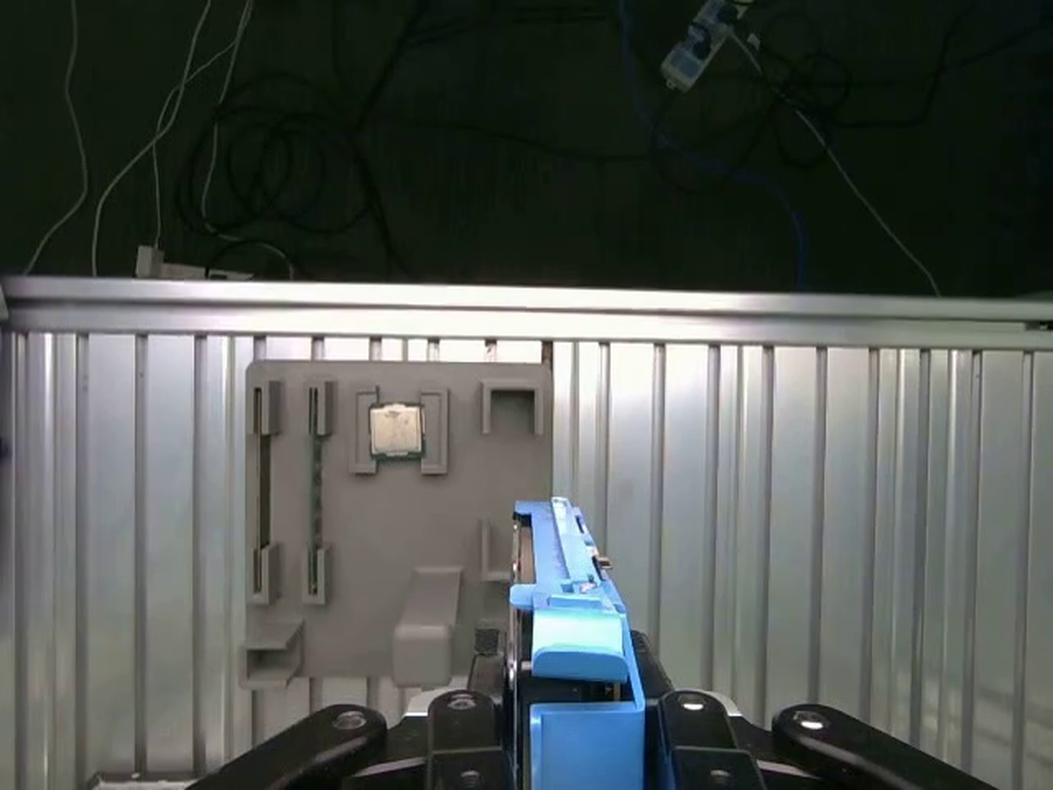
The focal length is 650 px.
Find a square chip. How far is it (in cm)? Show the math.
Location: (394, 430)
Edges: (395, 404), (395, 458)
Span in the image = 458 - 404 = 54 px
Actual span ~ 3.6 cm
Distance = focal length * actual span / span in the image = 650 * 3.6 / 54 = 43.3 cm
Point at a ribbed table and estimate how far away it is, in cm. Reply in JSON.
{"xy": [823, 527], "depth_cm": 47.4}
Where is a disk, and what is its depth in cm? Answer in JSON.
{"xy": [568, 578], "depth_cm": 15.3}
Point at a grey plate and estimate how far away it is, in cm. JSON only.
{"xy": [329, 558], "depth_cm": 43.7}
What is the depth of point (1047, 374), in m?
0.483
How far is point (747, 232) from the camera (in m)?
1.322
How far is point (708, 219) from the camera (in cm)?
131.7
